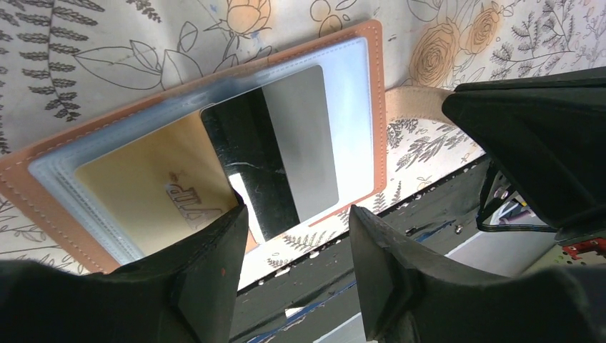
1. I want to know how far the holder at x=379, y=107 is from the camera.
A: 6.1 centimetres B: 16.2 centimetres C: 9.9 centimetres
B: 16.2 centimetres
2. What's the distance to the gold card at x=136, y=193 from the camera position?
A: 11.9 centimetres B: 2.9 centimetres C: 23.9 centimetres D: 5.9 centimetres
A: 11.9 centimetres
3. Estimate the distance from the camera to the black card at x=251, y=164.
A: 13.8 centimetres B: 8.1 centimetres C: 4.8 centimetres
A: 13.8 centimetres
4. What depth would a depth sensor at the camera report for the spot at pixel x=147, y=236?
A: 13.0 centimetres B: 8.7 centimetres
A: 13.0 centimetres
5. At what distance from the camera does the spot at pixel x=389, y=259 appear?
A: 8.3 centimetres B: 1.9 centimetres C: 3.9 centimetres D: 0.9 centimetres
A: 8.3 centimetres
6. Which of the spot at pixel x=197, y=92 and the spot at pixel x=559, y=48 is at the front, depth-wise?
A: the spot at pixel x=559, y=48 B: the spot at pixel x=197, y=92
B: the spot at pixel x=197, y=92
